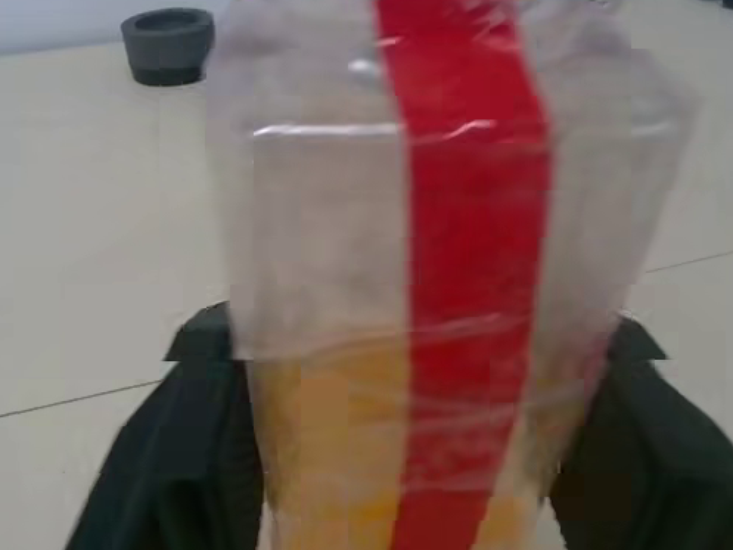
1. Estimate depth: the spot at (319, 443). A rough figure will do.
7 cm
2. Looking at this photo, what's the depth of the spot at (339, 549)? A rough figure will do.
7 cm
3. distance from the spot at (319, 443) to the spot at (631, 388)? A rough figure will do.
4 cm
